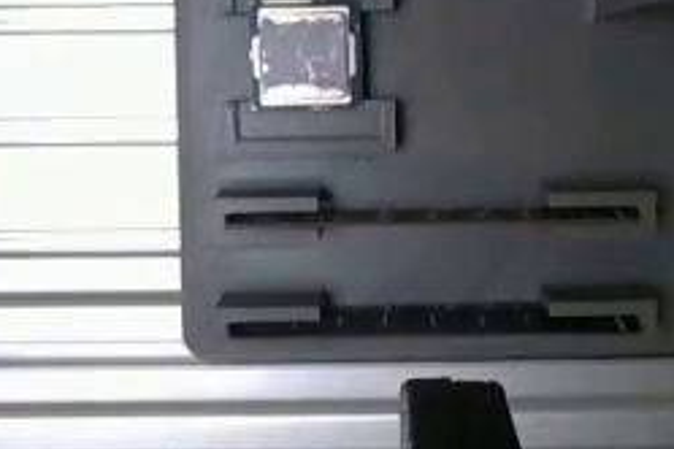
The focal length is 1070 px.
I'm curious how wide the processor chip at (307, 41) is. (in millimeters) About 34 millimeters.
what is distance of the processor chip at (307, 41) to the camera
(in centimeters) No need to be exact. That's 35 centimeters.
